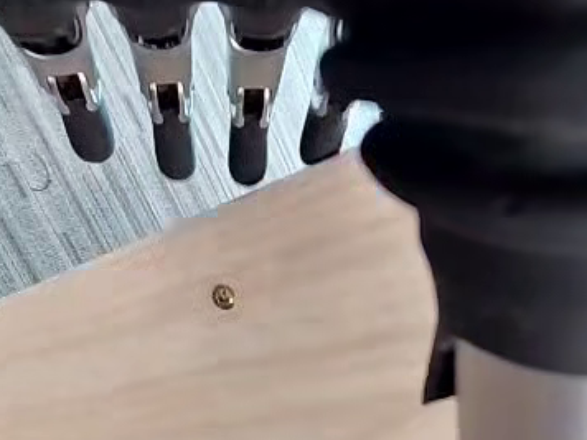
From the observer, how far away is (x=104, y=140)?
0.171m

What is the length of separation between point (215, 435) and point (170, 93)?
0.110 metres

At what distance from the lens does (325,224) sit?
0.124 metres

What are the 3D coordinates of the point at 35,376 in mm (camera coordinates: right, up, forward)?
(-93, -57, 167)

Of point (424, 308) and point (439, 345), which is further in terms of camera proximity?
point (424, 308)

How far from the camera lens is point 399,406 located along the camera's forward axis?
12.0cm

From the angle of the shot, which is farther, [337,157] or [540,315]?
[337,157]

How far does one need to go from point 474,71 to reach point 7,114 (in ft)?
3.262

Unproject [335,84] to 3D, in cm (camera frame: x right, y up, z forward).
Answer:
(0.5, 1.6, 6.2)

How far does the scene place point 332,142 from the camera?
0.528 feet

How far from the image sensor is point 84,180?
39.05 inches

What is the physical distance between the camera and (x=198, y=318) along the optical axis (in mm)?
139

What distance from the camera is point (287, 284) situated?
0.419 feet

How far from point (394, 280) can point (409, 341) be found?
0.049ft

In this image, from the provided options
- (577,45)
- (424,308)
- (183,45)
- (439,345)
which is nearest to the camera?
(577,45)

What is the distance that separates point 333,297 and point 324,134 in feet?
0.188

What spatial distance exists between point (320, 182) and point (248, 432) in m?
0.073

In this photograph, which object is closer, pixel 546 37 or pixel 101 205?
pixel 546 37

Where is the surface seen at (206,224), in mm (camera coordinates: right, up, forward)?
(-24, -1, 137)

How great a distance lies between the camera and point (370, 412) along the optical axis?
0.404 ft

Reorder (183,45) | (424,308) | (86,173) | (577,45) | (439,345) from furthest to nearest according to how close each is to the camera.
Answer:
(86,173) > (183,45) > (424,308) > (439,345) > (577,45)

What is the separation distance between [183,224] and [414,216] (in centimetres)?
6.3

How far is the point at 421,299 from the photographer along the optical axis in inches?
4.62
